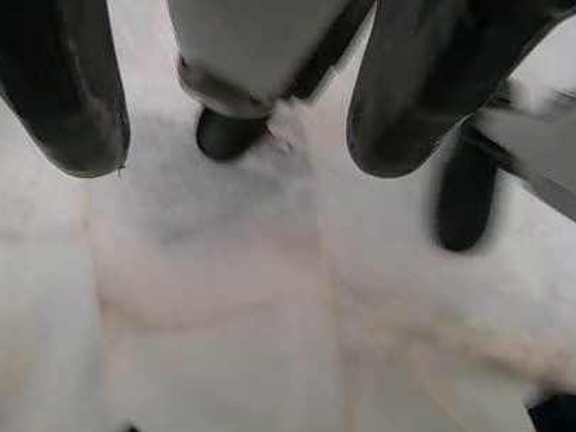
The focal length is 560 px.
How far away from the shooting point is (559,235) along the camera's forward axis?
0.658m

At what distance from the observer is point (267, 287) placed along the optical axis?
2.042 feet

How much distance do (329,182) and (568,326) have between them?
30.3cm

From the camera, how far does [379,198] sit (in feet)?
2.099

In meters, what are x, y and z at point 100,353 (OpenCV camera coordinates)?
(-0.204, 0.150, 0.599)

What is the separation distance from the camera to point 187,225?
61.8 cm

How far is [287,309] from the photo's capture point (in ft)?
2.043

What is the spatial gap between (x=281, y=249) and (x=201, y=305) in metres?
0.108

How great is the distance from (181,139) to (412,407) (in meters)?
0.386

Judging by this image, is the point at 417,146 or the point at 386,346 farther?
the point at 386,346

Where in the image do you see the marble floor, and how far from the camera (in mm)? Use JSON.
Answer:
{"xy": [198, 333], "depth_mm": 612}

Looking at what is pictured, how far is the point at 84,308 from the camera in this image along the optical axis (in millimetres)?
601

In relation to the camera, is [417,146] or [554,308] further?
[554,308]

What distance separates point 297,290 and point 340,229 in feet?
0.270

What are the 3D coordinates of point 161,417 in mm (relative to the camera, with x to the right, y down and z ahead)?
(-137, 216, 601)

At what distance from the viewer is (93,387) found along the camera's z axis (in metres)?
0.596

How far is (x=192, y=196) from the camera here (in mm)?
620
